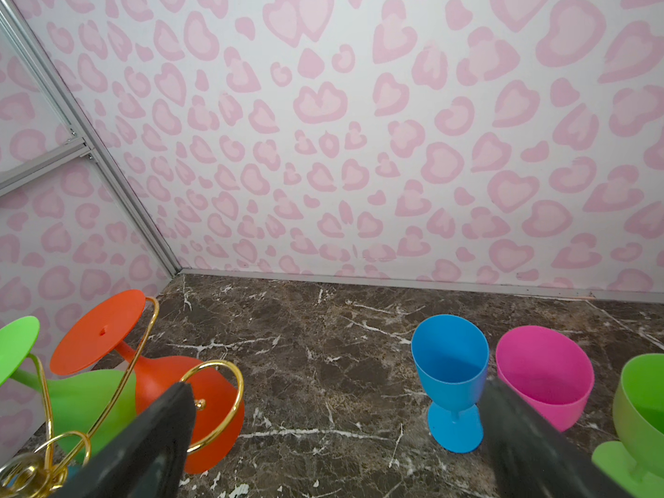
In photo terms, if a rope tied to the blue goblet is pulled rightwards, does the blue goblet move away from the centre or toward the centre? away from the centre
Of the two sideways gaps around the blue goblet, is the gap to the left border the smaller one? no
